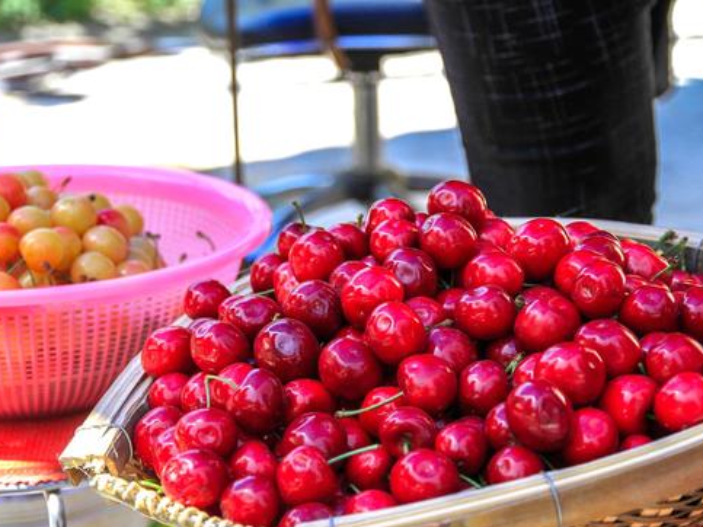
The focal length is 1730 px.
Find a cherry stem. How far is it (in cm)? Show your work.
Pixel: (368, 408)
Edges: (335, 417), (402, 395)
Size in pixels = sqrt((402 - 335)^2 + (417 - 395)^2) = 71 px
Real size: about 2.3 cm
Distance = focal length * real size / size in pixels = 1730 * 2.3 / 71 = 56.0 cm
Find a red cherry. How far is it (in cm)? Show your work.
Pixel: (539, 415)
Edges: (520, 385), (558, 449)
Size in pixels = sqrt((558 - 520)^2 + (449 - 385)^2) = 74 px
Real size: about 2.3 cm
Distance = focal length * real size / size in pixels = 1730 * 2.3 / 74 = 53.8 cm
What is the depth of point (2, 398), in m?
0.708
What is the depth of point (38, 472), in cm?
66.7
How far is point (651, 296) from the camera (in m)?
0.576
